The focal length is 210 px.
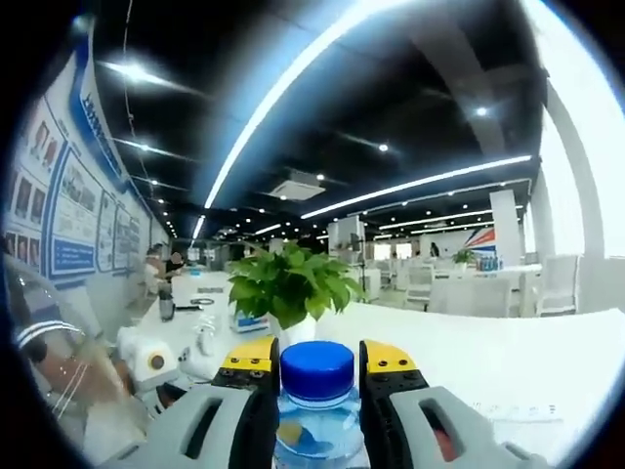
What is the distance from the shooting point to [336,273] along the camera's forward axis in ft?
1.727

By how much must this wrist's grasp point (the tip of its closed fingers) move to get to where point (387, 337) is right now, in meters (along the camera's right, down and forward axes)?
(0.218, 0.277, 0.501)

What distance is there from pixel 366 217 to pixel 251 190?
2.887 meters

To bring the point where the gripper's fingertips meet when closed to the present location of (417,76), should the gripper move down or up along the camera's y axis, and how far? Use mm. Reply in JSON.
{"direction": "up", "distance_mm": 1879}

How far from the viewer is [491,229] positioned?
151.85 inches

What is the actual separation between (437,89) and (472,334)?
255.7 centimetres

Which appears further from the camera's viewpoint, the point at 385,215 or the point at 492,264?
the point at 385,215

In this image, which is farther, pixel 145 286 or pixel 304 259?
pixel 145 286

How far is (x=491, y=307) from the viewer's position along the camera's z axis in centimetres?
66.1

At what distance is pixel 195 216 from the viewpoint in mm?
4965

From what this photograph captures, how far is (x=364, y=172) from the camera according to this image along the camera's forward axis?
3610 mm

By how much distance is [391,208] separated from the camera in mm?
5093

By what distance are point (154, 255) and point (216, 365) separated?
12.881 feet

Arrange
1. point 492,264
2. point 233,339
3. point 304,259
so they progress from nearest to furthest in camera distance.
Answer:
point 304,259
point 233,339
point 492,264

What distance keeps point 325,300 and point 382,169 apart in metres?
3.517

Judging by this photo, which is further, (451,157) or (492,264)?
(451,157)

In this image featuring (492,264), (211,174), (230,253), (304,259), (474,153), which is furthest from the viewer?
(230,253)

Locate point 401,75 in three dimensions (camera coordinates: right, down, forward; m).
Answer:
(0.899, -1.819, 1.598)

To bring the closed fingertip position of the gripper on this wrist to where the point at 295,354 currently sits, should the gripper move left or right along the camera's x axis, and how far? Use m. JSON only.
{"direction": "left", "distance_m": 0.024}

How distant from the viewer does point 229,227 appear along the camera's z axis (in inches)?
197.48

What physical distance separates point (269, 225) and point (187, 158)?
2678mm

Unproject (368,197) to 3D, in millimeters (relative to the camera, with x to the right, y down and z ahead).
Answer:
(1058, -939, 4371)

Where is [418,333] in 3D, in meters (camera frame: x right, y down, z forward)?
(0.350, 0.331, 0.625)

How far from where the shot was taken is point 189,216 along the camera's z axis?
16.231ft

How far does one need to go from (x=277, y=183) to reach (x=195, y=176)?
1758 millimetres

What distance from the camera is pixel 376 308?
1085 millimetres

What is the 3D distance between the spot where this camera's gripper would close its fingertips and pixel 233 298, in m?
0.375
